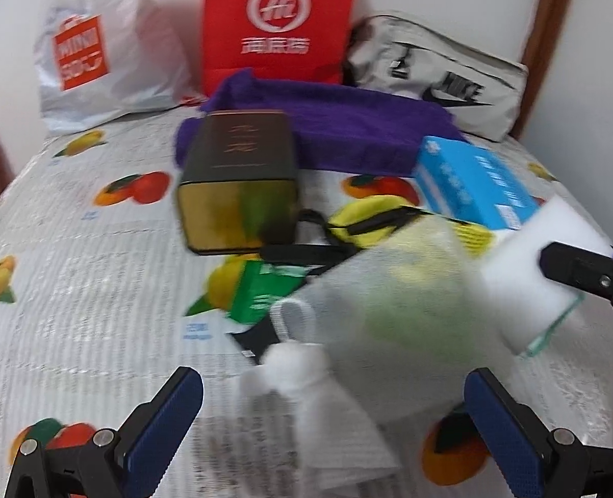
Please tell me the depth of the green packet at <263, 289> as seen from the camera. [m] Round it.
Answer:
0.20
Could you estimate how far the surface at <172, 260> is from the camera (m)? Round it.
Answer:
0.21
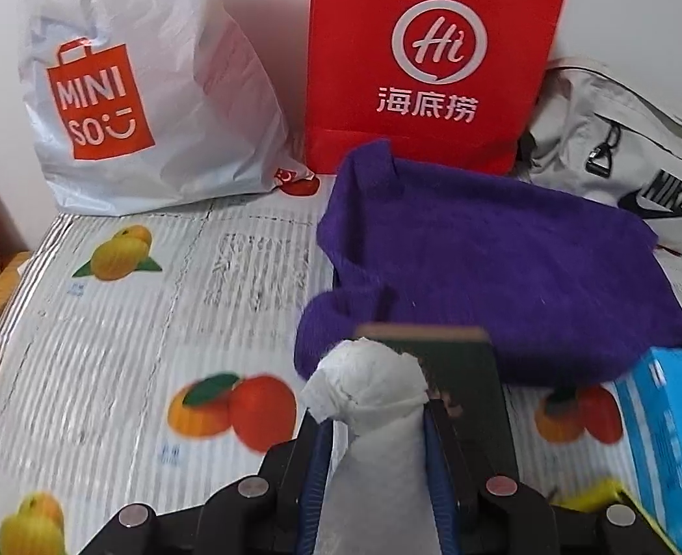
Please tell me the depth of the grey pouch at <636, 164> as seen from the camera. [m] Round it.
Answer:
0.34
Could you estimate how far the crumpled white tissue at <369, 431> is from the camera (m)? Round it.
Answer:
0.11
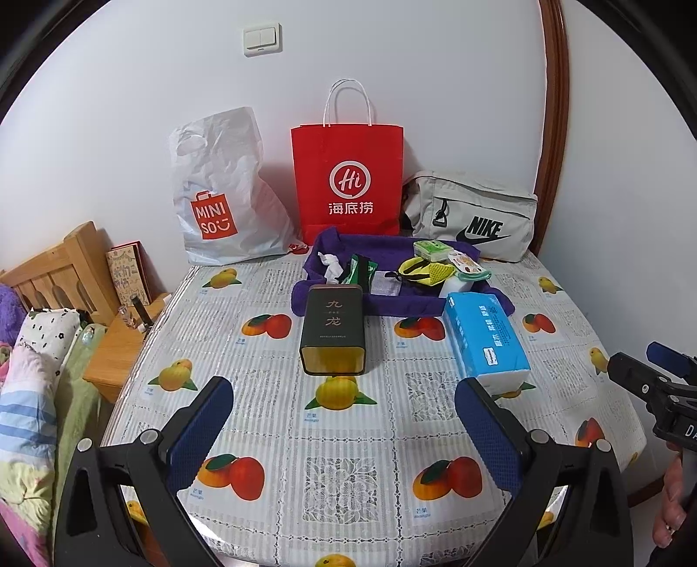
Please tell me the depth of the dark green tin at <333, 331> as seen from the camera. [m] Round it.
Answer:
0.33
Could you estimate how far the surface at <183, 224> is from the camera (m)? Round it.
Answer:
0.49
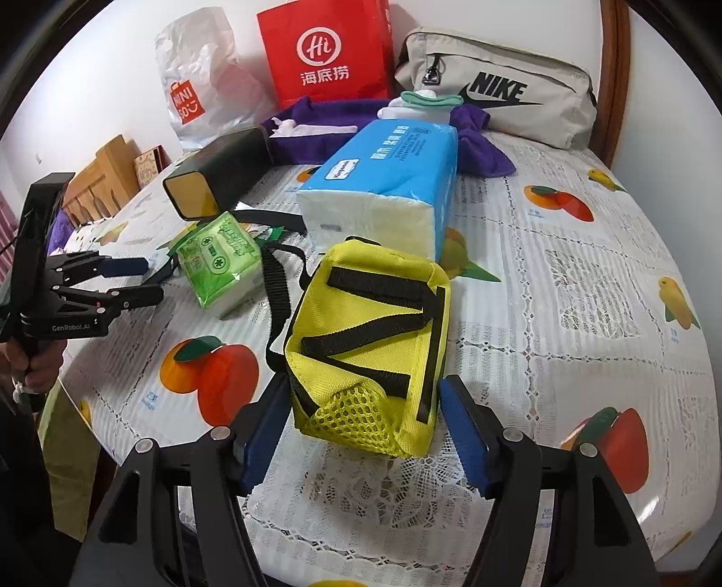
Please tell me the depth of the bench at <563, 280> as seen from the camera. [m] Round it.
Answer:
0.16
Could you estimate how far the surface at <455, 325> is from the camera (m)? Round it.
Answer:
0.15
